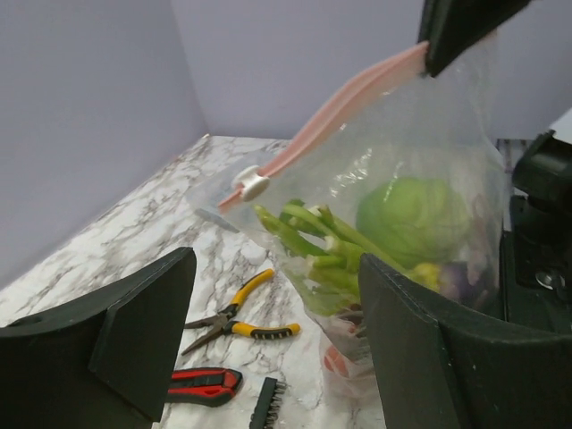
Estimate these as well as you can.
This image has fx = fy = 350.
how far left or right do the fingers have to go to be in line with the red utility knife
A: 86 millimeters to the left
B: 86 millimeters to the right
A: 86 millimeters to the left
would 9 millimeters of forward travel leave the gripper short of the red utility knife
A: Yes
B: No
A: Yes
